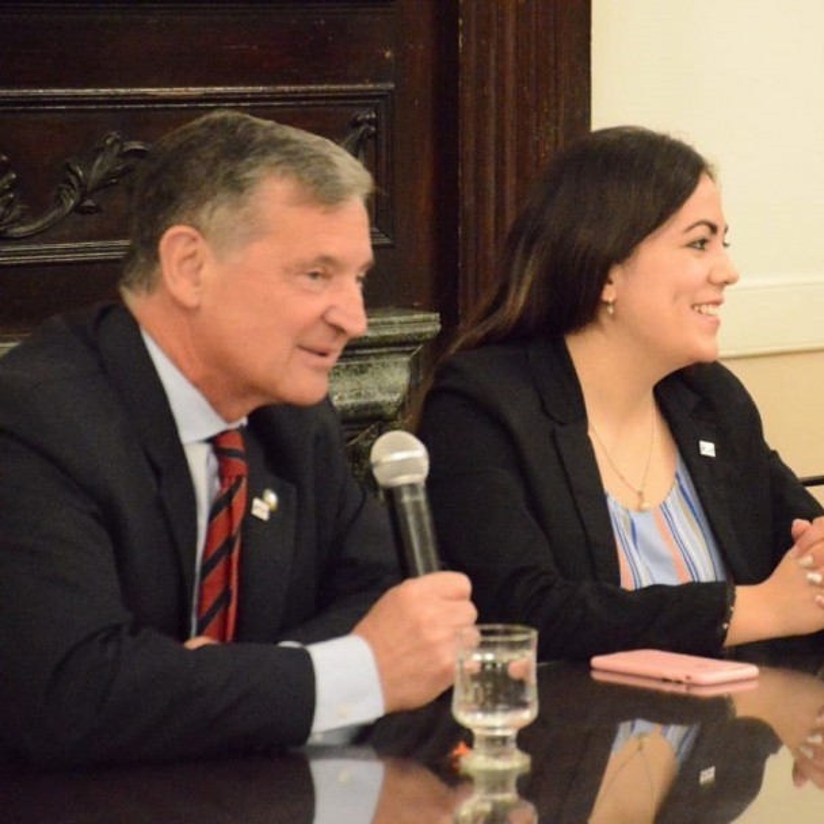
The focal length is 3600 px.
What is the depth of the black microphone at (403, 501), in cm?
330.7
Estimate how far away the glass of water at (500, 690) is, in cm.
317.0
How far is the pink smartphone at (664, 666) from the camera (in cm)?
385.9
